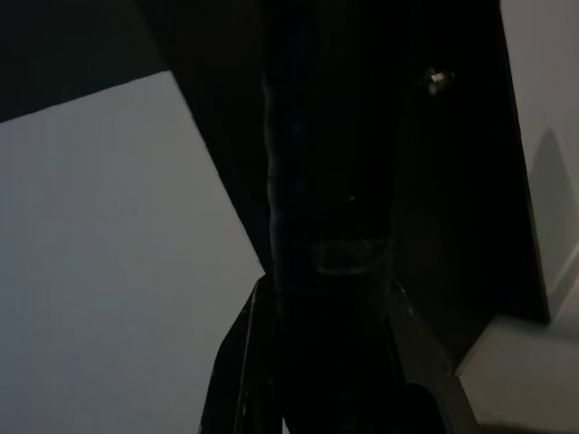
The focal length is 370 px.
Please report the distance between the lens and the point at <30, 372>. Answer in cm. 37.1 cm
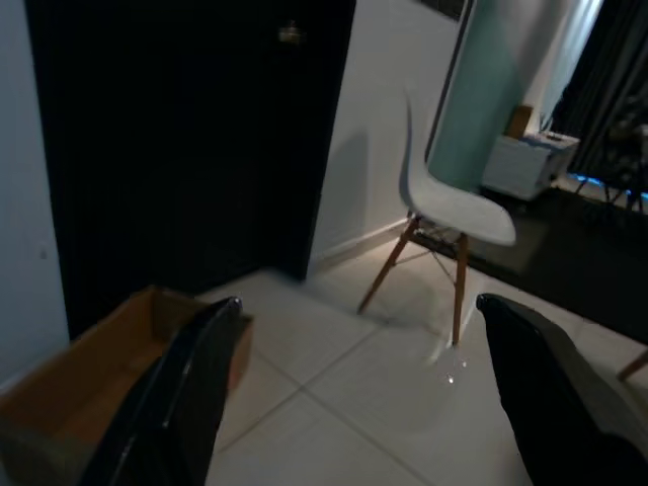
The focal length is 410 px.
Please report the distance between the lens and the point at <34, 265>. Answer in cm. 79.7 cm
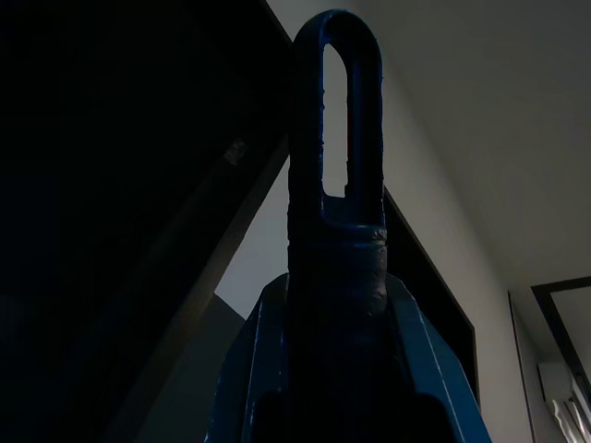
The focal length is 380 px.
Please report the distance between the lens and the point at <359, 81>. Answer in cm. 8.0 cm
